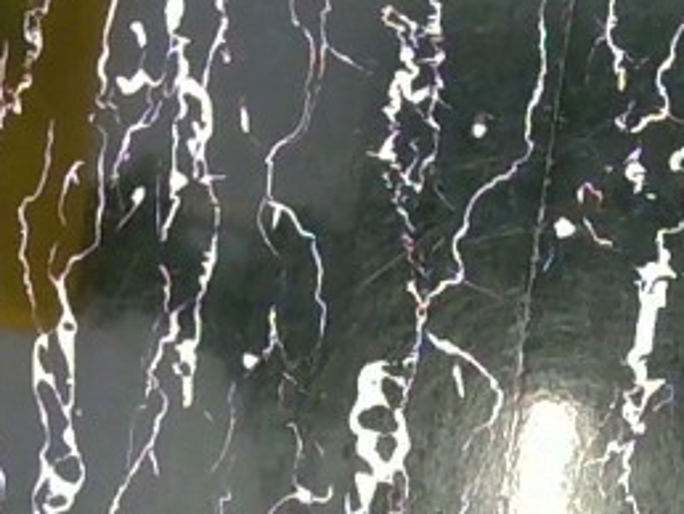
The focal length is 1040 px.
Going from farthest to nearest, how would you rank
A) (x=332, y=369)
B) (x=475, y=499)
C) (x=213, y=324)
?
(x=213, y=324)
(x=332, y=369)
(x=475, y=499)

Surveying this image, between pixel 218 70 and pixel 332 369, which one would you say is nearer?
pixel 332 369

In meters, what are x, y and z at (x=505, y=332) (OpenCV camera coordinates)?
(0.057, 0.026, 0.359)

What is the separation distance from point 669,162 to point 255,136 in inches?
6.53

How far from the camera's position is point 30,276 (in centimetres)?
48.1

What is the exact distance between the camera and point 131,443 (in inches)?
17.31

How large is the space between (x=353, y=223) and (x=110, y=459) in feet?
0.490

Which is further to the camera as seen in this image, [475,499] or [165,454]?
[165,454]

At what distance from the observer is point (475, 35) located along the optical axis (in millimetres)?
381

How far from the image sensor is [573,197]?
35.3cm

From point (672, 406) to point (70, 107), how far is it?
293 mm

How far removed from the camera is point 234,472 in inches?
16.15

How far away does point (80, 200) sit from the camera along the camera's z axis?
0.470m

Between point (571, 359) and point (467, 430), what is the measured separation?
0.149 ft

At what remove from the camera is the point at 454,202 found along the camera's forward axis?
376 millimetres

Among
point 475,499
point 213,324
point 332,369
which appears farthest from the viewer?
point 213,324

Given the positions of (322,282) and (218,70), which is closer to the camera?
(322,282)

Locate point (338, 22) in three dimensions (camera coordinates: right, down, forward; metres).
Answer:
(0.000, -0.087, 0.413)

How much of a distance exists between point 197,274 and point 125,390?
60mm

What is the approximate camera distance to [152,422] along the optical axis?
0.435 metres

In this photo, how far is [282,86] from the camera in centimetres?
42.3

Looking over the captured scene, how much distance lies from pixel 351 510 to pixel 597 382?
0.349ft

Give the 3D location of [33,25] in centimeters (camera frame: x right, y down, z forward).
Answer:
(-13.4, -10.0, 49.8)
